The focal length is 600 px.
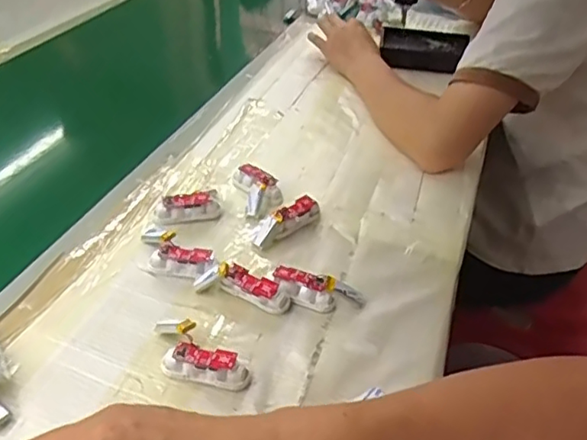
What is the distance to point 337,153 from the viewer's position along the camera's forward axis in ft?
2.217

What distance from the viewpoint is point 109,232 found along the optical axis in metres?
0.550

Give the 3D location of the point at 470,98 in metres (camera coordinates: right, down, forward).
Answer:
(0.189, -0.129, 0.646)

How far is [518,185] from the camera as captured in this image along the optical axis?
82.3 cm

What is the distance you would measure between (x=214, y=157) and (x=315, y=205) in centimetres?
14.8

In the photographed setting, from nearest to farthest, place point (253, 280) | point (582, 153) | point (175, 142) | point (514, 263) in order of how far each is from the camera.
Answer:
point (253, 280), point (175, 142), point (582, 153), point (514, 263)

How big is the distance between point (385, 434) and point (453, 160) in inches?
17.02

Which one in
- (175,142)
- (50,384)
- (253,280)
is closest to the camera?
(50,384)

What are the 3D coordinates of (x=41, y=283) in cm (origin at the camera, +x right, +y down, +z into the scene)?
(-20.6, 5.2, 49.2)

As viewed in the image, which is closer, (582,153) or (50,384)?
(50,384)

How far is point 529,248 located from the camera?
837 mm

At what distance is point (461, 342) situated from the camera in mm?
968

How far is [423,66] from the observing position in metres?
0.909

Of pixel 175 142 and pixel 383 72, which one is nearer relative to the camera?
pixel 175 142

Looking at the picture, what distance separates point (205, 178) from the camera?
24.50 inches

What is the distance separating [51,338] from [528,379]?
12.92 inches

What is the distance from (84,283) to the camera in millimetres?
496

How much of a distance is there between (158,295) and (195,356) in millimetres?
88

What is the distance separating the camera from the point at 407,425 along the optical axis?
306 mm

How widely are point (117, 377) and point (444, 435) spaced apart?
233 mm

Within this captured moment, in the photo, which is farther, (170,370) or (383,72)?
(383,72)

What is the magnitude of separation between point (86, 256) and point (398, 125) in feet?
1.257

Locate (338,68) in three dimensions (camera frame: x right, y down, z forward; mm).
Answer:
(63, -212, 843)
